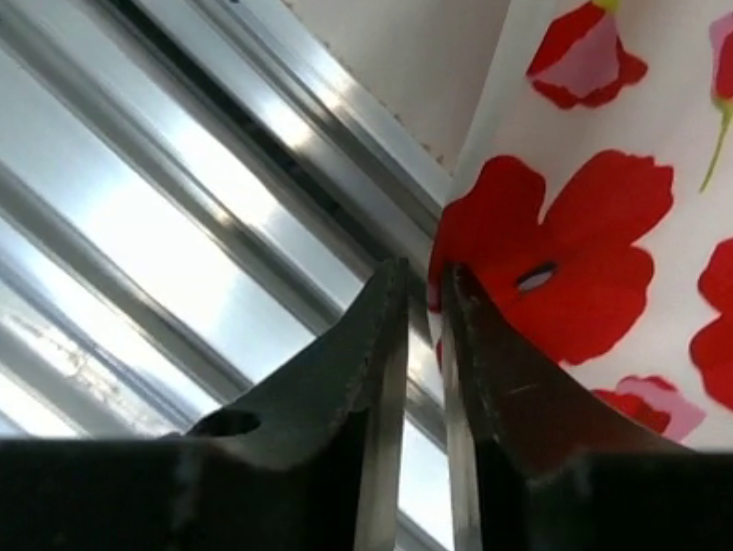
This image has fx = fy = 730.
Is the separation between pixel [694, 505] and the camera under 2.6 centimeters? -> no
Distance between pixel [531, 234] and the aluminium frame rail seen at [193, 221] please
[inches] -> 3.2 inches
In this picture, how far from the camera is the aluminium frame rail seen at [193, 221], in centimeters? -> 17.9 centimeters
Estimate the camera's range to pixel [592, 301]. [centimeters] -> 17.6 centimeters
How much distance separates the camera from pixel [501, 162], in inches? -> 6.8 inches
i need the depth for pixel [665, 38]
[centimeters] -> 17.2 centimeters
